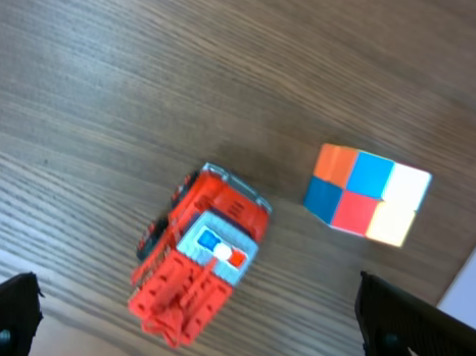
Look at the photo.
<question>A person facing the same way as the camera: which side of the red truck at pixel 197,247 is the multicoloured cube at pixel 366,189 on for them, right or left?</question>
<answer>Right.</answer>
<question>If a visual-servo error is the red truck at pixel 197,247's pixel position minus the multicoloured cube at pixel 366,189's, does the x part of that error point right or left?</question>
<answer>Left.</answer>
